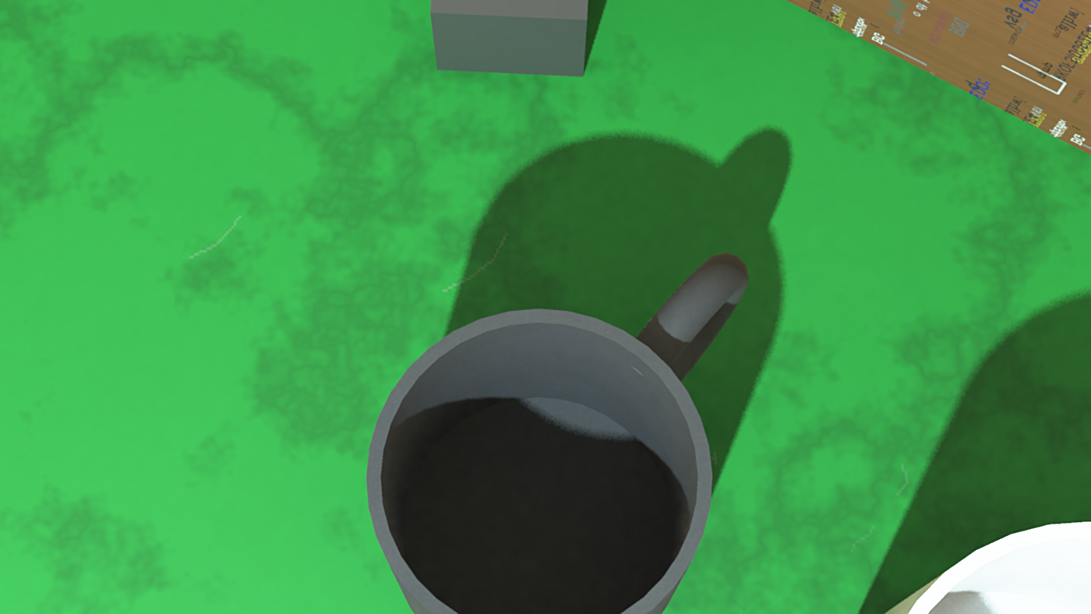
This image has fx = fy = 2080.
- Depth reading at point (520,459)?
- 509 millimetres
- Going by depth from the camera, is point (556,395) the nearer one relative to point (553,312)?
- no
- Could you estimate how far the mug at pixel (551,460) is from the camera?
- 509 millimetres
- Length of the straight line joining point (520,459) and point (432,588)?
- 38 millimetres
